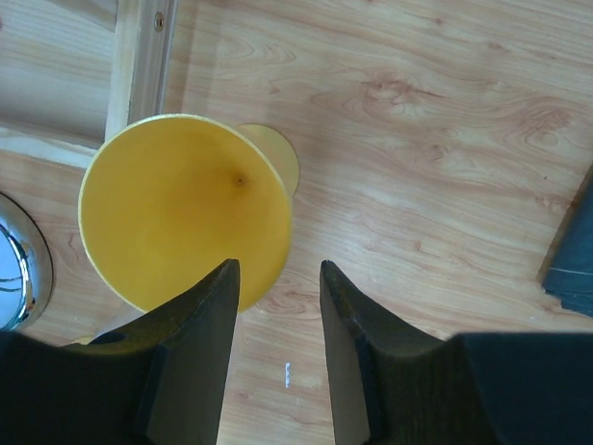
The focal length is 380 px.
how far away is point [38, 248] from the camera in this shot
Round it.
It's roughly 13 inches from the lens.
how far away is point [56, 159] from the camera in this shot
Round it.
It's roughly 10 inches from the lens.
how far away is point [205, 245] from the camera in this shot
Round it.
It's roughly 8 inches from the lens.
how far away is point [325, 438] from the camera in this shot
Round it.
It's roughly 14 inches from the lens.
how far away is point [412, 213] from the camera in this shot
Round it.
It's roughly 12 inches from the lens.
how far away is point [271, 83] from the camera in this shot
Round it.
It's roughly 11 inches from the lens.
